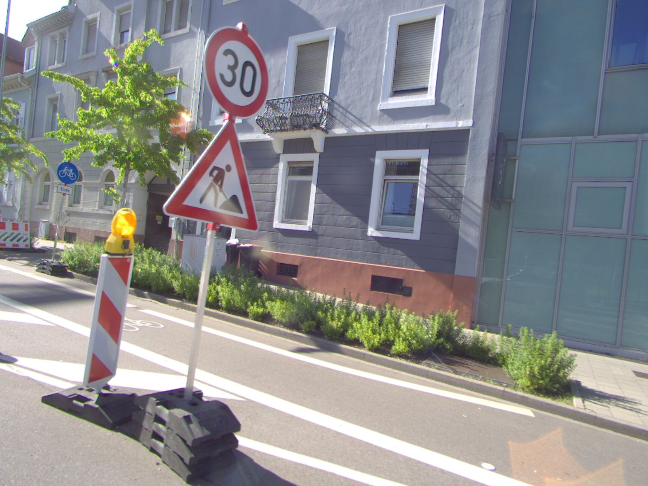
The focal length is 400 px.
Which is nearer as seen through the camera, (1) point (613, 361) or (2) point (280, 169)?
(1) point (613, 361)

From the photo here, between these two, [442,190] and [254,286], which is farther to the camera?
[442,190]

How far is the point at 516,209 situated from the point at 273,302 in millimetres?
6247

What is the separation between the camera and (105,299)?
815cm

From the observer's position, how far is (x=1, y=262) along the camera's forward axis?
11.5 meters

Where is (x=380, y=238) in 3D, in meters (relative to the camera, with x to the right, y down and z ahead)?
(1.58, -0.11, 11.25)

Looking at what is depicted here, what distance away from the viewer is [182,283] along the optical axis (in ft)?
28.7

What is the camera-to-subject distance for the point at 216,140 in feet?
9.51

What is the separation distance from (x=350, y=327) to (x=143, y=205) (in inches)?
529

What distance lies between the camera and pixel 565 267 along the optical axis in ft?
30.5

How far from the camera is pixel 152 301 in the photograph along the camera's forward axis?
858 cm

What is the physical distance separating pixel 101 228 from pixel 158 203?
9.16ft

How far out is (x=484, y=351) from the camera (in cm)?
680

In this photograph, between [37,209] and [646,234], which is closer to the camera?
[646,234]

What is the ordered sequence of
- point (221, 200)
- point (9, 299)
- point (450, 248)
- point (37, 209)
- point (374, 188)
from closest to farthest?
point (221, 200) < point (9, 299) < point (450, 248) < point (374, 188) < point (37, 209)

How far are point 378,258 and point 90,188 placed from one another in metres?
14.7

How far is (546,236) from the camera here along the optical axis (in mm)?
9509

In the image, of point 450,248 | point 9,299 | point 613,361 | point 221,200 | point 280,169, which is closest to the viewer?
point 221,200

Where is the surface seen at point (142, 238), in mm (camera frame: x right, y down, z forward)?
(-7941, -191, 17248)

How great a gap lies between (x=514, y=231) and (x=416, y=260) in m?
2.42

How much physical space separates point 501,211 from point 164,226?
14.4 meters

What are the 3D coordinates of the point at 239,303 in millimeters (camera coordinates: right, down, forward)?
(-1730, 1192, 8040)

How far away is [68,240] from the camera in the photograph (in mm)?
19338
